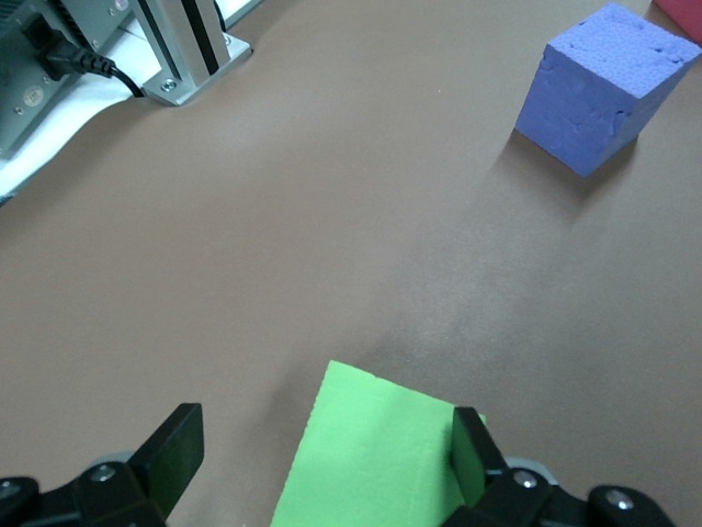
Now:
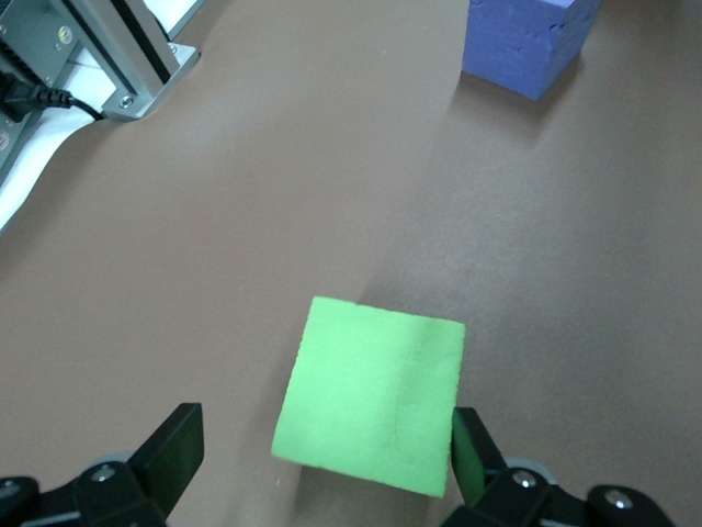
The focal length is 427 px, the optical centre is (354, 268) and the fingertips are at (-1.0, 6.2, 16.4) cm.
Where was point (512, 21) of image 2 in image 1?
[579, 95]
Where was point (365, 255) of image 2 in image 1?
[380, 303]
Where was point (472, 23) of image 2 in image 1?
[536, 86]
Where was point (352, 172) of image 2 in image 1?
[382, 212]
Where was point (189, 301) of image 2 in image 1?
[193, 308]
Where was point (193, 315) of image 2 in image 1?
[195, 324]
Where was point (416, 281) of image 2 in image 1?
[425, 343]
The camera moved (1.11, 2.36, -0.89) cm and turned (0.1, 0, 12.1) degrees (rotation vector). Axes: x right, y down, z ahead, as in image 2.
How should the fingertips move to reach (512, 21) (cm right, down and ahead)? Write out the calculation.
In image 1: (579, 95)
Lens distortion: small
Corrected for the turn = (579, 95) rotated by (-0.1, 0, -12.1) degrees = (538, 53)
Parallax in y = 53 - 21 = 32 px
Pixels from centre = 53 - 268 = -215 px
Depth = (focal length * move down - pixels from centre * move ahead) / parallax = (427 * 2.36 - (-215) * (-0.89)) / 32 = (1007.72 - 191.35) / 32 = 816.37 / 32 = 25.5 cm
Right of the camera ≈ 9.6 cm
Down from the camera ≈ -14.9 cm
Offset = (right, down, depth) - fingertips = (9.6, -14.9, 25.5) - (-1.0, 6.2, 16.4) = (10.6, -21.1, 9.1) cm
Is that point where the fingertips would close? no
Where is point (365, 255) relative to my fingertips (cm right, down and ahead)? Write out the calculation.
In image 1: (380, 303)
Lens distortion: small
Corrected for the turn = (380, 303) rotated by (-0.1, 0, -12.1) degrees = (387, 298)
Parallax in y = 298 - 255 = 43 px
Pixels from centre = 298 - 268 = 30 px
Depth = (focal length * move down - pixels from centre * move ahead) / parallax = (427 * 2.36 - 30 * (-0.89)) / 43 = (1007.72 - (-26.7)) / 43 = 1034.42 / 43 = 24.1 cm
Right of the camera = (x - centre x) * depth / focal length = (365 - 354) * 24.1 / 427 = 0.6 cm
Down from the camera = (y - centre y) * depth / focal length = (255 - 268) * 24.1 / 427 = -0.7 cm
Offset = (right, down, depth) - fingertips = (0.6, -0.7, 24.1) - (-1.0, 6.2, 16.4) = (1.6, -6.9, 7.7) cm
Is that point where the fingertips would close? no
